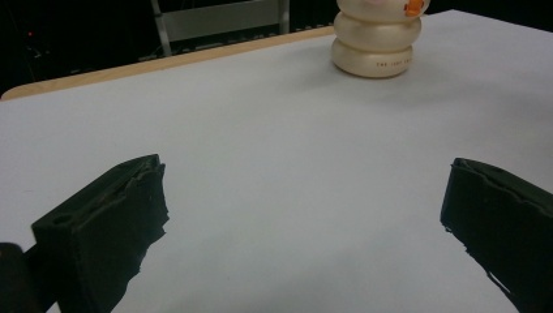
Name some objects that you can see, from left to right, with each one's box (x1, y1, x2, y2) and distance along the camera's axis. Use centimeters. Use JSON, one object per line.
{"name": "gray metal chair", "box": [151, 0, 290, 56], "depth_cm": 165.2}
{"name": "cream ribbed bottle", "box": [331, 0, 429, 78], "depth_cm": 31.7}

